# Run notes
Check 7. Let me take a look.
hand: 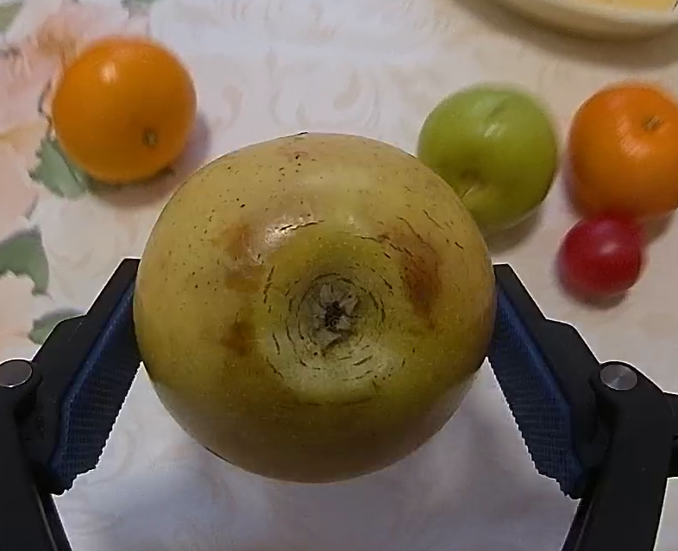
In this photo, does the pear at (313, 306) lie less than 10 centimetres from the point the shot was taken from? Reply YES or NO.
YES

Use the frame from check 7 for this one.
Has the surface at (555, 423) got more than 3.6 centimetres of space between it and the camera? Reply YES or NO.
YES

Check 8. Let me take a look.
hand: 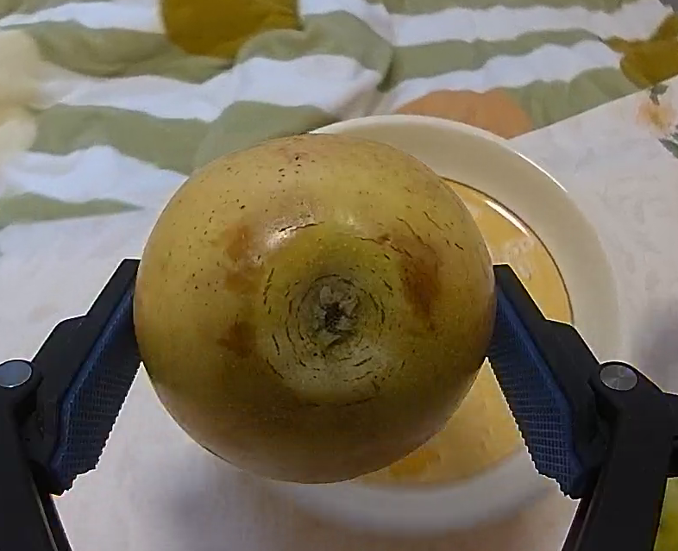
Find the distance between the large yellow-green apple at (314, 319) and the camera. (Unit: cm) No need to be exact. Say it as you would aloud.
Eight centimetres

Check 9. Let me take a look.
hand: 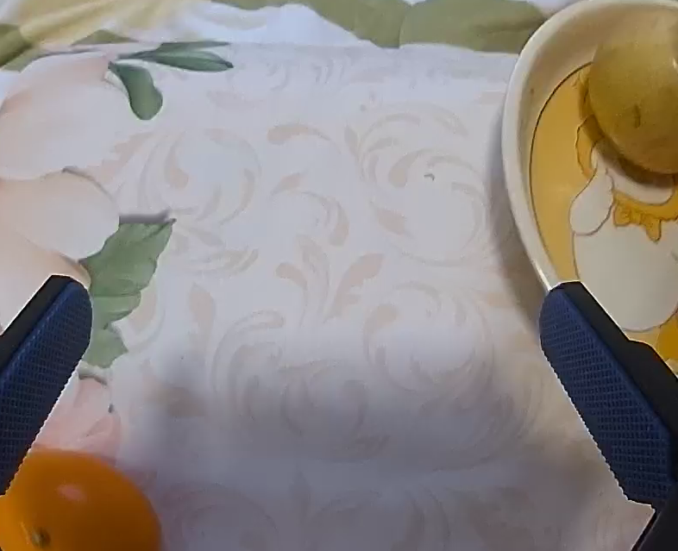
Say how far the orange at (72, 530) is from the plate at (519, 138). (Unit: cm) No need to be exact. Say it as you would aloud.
Twenty centimetres

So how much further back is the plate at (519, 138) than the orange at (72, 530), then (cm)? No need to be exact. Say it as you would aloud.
Five centimetres

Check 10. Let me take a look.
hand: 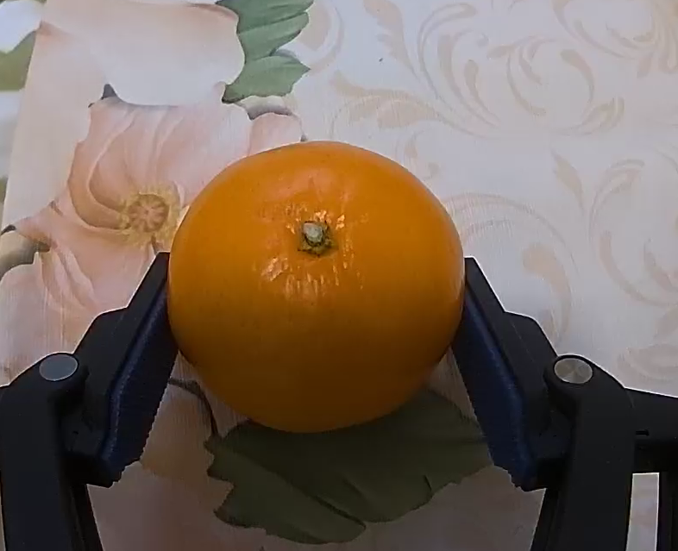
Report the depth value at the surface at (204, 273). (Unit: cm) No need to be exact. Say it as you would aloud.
Nine centimetres

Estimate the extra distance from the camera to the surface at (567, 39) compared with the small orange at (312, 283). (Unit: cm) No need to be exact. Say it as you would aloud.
Seven centimetres

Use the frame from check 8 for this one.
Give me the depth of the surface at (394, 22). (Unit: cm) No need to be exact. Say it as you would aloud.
Sixty-three centimetres

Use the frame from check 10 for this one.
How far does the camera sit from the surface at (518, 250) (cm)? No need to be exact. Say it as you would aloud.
Thirteen centimetres

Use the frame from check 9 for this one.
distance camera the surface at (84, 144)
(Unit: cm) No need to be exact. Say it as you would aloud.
Twenty-two centimetres

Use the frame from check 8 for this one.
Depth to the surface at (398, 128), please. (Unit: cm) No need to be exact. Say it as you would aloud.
Twenty-seven centimetres

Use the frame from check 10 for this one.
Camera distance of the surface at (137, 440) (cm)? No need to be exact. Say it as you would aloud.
Eight centimetres

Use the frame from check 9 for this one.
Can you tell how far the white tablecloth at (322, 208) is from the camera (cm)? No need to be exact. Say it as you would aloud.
Twenty-one centimetres

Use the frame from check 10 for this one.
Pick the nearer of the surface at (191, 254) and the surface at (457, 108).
The surface at (191, 254)

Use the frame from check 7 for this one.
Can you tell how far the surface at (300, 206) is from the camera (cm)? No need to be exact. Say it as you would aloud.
Eight centimetres

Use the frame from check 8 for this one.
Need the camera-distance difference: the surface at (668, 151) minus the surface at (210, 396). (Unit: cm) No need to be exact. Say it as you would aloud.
Twenty-four centimetres

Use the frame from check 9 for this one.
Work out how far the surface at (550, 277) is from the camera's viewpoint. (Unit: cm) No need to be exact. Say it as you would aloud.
Seventeen centimetres

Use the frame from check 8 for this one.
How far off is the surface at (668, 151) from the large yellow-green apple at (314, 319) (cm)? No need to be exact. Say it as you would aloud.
Thirty-five centimetres

